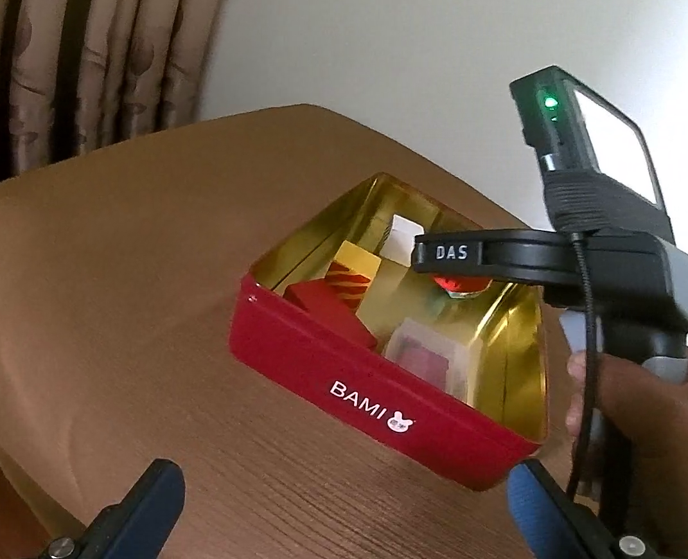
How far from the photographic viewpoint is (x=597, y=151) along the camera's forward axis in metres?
0.12

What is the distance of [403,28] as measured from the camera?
56.0 centimetres

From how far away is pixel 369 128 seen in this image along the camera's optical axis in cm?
65.7

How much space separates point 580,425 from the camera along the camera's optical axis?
0.14 meters

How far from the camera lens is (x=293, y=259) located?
26.5cm

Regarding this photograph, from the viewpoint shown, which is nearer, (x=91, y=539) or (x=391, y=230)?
(x=91, y=539)

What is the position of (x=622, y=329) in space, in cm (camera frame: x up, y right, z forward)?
(-1.5, 11.3, 13.2)

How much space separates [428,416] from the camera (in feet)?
0.59

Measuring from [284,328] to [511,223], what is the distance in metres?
0.49

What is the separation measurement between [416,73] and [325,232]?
436 millimetres

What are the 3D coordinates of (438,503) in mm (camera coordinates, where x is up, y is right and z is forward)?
(-121, 53, 189)

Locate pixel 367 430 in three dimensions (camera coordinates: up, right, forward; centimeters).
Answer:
(-8.0, 1.3, 20.2)

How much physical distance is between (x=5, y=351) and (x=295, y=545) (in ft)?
0.65

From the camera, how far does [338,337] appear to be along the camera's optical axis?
0.18m

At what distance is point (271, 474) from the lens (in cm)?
17.4

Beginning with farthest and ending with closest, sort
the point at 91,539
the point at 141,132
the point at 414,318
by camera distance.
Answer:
1. the point at 141,132
2. the point at 414,318
3. the point at 91,539

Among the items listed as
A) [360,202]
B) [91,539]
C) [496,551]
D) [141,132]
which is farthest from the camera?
[141,132]

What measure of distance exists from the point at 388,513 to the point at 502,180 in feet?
1.84

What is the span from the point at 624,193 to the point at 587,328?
2.20 inches

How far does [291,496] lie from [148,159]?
341 millimetres

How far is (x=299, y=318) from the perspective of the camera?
182mm

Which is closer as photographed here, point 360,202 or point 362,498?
point 362,498
